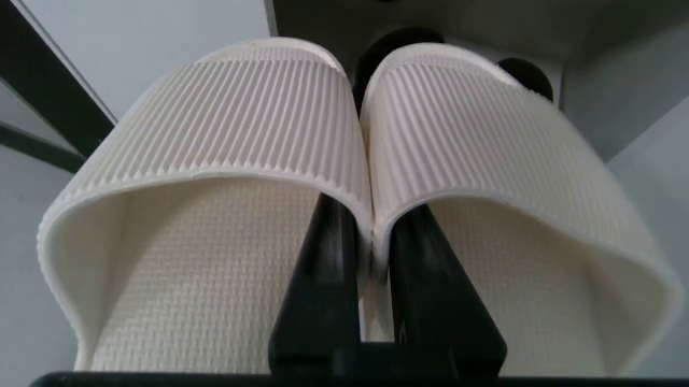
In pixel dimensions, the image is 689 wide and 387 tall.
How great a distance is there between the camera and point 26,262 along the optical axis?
2.377 ft

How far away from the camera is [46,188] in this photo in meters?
0.782

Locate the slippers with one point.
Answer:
(215, 140)

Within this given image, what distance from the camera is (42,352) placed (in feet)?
2.105
